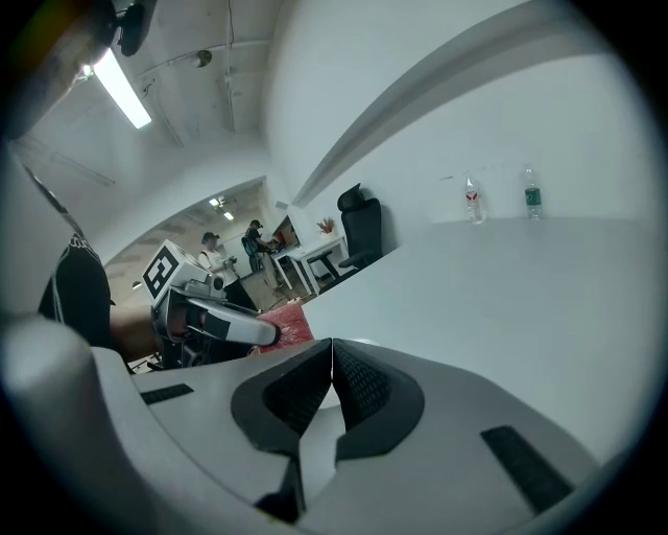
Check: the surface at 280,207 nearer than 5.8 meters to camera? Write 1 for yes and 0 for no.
1
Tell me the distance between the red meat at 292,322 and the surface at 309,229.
2.59 meters
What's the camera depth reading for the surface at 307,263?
1.68 meters
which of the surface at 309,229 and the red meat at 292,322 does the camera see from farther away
The surface at 309,229
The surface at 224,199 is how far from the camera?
3.74 meters
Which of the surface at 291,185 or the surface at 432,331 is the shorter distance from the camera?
The surface at 432,331
